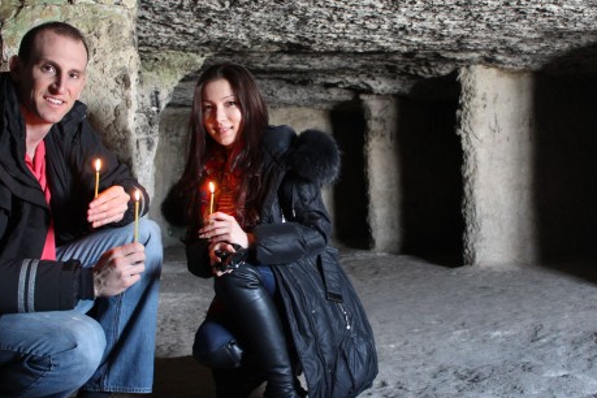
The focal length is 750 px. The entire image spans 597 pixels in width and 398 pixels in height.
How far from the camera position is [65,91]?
2052mm

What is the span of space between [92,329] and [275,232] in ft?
1.94

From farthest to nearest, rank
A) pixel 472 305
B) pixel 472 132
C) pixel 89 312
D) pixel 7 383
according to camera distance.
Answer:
1. pixel 472 132
2. pixel 472 305
3. pixel 89 312
4. pixel 7 383

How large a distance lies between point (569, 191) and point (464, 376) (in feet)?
11.9

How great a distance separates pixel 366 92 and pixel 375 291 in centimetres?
247

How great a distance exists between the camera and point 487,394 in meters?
2.65

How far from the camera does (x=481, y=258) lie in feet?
18.9

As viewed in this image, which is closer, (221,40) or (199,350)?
(199,350)

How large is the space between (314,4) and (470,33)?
3.99ft

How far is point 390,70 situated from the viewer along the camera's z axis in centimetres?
593

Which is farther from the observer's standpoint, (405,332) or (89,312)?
(405,332)

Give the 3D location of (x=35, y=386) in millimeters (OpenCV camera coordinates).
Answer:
(-640, 458, 1879)

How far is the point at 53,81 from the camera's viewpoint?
2.05 m

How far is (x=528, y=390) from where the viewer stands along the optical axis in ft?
8.80

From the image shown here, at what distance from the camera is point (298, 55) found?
5307 mm

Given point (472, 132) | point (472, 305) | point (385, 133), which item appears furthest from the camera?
point (385, 133)

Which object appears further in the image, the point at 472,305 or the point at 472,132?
the point at 472,132

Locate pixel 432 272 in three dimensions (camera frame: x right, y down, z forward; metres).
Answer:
(1.01, 0.56, 5.66)

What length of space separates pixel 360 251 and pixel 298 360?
15.8 ft

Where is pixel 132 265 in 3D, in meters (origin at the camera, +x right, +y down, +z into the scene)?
(-0.41, 0.16, 1.86)

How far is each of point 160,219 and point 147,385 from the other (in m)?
6.04

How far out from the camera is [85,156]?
2283 millimetres

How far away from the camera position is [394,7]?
3965mm
